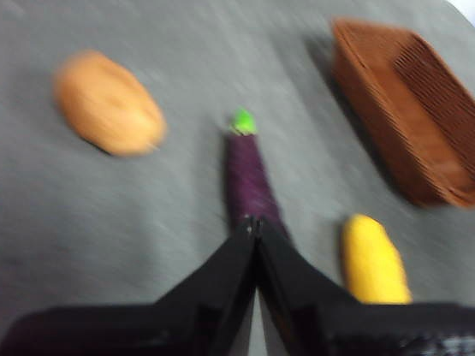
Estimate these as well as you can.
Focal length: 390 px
Passing an item from the spot of the eggplant to the spot of the potato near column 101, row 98, which image direction does it move: right or left?
left

Does a leftward nudge carry the potato toward the centre or away from the centre of the image?
away from the centre

Sorting the potato and the eggplant by pixel row counted from the top, smallest first, which ends up first in the list: the potato or the eggplant?
the potato

